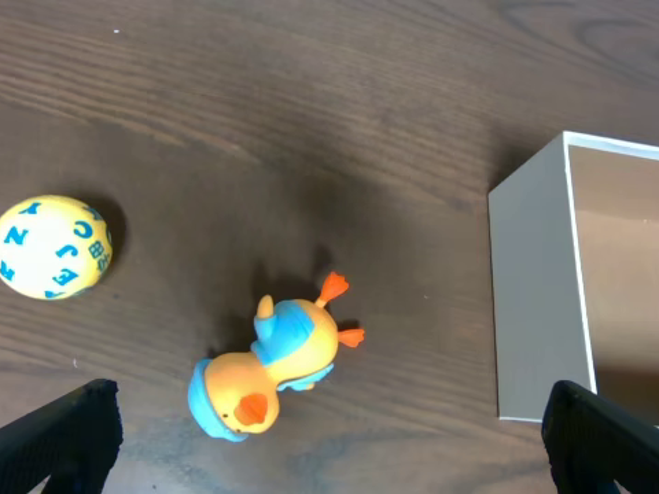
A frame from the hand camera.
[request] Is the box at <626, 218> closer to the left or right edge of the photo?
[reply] right
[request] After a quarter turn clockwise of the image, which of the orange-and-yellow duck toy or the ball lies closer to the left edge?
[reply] the orange-and-yellow duck toy
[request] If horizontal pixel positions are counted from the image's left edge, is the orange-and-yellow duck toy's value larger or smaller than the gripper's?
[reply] smaller
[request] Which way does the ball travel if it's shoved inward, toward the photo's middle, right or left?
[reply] right
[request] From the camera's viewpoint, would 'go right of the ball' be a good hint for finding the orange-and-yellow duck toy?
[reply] yes
